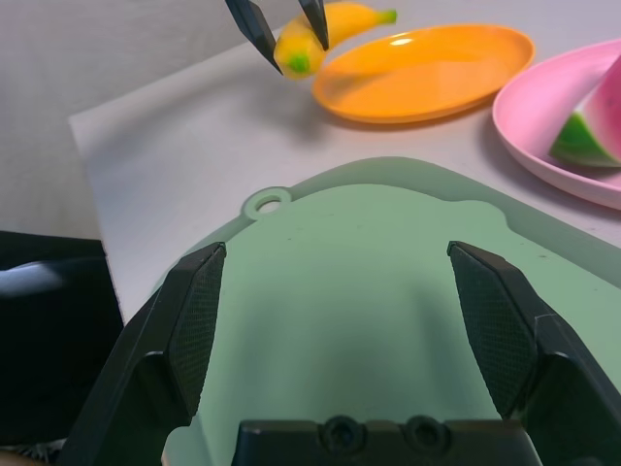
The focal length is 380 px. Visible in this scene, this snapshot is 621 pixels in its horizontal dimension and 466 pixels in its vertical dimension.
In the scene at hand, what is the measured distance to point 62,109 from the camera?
851 mm

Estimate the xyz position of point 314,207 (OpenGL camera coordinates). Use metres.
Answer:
(0.007, 0.018, -0.265)

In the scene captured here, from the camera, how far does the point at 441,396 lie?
151 millimetres

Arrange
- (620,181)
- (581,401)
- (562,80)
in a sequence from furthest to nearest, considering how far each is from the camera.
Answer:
(562,80) → (620,181) → (581,401)

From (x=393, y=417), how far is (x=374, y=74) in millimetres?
349

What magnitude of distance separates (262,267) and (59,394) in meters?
0.361

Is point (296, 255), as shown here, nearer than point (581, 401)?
No

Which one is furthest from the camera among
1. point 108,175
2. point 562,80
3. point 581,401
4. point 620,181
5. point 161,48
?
point 161,48

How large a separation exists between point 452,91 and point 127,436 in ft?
1.130

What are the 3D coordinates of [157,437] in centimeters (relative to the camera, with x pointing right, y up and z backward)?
(-3.2, -4.4, -8.2)

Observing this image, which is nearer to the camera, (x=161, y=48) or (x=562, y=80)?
(x=562, y=80)

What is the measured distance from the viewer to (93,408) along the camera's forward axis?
67 mm

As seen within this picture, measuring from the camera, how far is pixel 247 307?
0.214 meters

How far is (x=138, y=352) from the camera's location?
0.077 m

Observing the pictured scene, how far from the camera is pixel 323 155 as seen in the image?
317 mm

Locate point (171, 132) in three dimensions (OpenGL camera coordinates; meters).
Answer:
(-0.158, 0.119, -0.450)

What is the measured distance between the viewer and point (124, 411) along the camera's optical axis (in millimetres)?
69

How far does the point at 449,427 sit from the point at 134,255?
26.0 cm

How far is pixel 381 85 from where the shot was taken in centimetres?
37.6

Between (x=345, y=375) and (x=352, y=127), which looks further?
(x=352, y=127)

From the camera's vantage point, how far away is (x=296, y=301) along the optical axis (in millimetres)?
209

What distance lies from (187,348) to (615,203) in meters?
0.208

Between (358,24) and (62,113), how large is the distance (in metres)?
0.832
